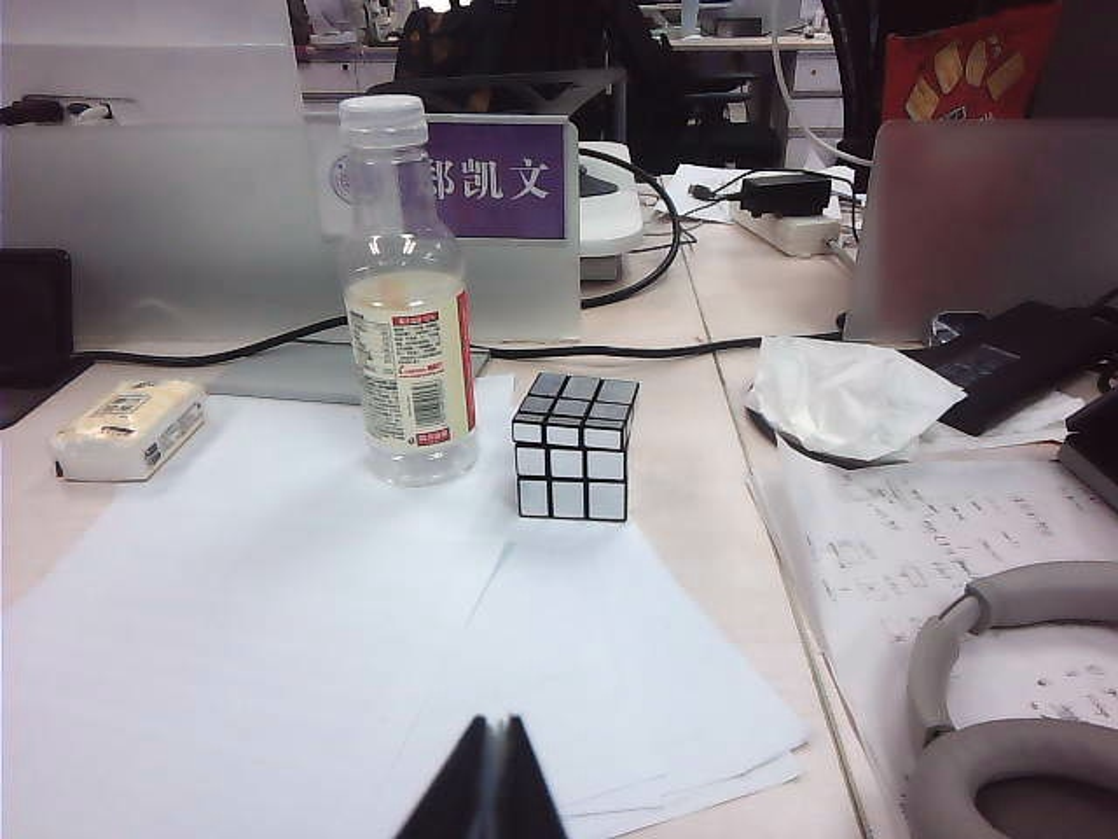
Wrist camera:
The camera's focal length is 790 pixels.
I need the 3D location of the silver cube puzzle in the camera's coordinate frame (x forward, y left, z up). What is it in cm?
Answer: 39.5, -0.1, -0.3
Assuming the axes x forward, y left, z up, what is the location of the power strip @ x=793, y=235 in cm relative to the camera?
Answer: 80.8, -22.8, 18.4
